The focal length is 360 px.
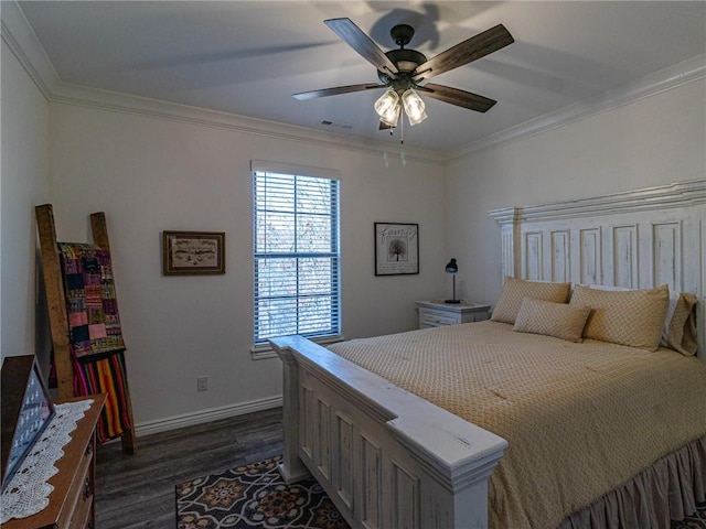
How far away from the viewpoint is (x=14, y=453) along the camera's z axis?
98 cm

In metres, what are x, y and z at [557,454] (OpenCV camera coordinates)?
(0.78, 0.72, 1.37)

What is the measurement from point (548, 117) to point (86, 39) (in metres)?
3.44

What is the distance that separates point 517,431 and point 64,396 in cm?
265

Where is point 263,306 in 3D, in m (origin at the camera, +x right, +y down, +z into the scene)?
(-0.84, 0.40, 3.38)

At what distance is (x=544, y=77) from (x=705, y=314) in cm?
188

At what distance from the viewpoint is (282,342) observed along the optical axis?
2301 mm

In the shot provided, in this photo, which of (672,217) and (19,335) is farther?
(672,217)

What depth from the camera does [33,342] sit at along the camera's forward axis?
2.26 m

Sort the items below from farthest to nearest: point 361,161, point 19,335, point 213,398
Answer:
point 361,161 → point 213,398 → point 19,335

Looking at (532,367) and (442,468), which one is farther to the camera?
(532,367)

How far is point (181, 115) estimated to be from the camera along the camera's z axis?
296 centimetres

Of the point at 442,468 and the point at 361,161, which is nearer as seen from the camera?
the point at 442,468

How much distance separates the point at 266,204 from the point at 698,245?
3.25 metres

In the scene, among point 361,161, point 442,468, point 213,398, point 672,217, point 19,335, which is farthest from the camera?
point 361,161

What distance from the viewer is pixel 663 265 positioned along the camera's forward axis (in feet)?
8.24

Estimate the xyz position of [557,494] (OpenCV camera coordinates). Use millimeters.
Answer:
(756, 850, 1331)

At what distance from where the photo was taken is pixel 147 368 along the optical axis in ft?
9.39

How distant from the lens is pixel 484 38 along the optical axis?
150 centimetres

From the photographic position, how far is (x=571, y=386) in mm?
1588

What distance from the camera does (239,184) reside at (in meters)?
3.23

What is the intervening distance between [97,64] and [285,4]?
1.40 metres

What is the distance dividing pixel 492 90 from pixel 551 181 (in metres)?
1.08
